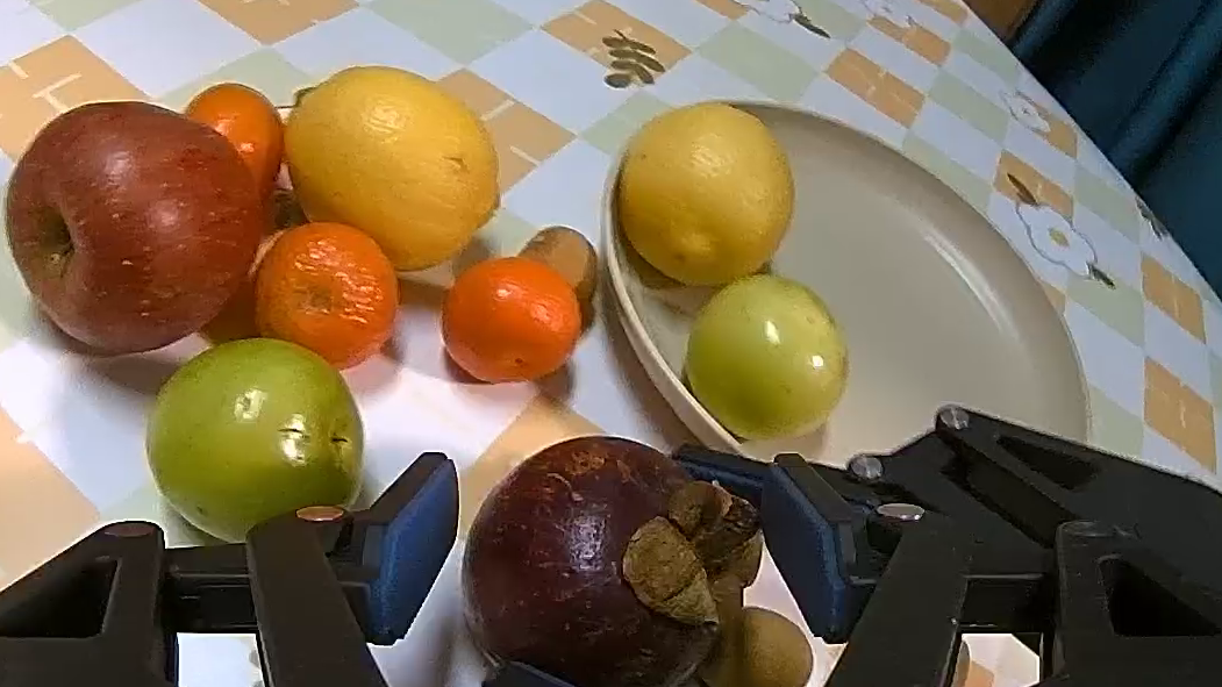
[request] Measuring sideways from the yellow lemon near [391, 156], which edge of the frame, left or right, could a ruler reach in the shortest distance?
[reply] Left.
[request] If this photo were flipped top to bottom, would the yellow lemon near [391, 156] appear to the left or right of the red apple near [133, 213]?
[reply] Right.
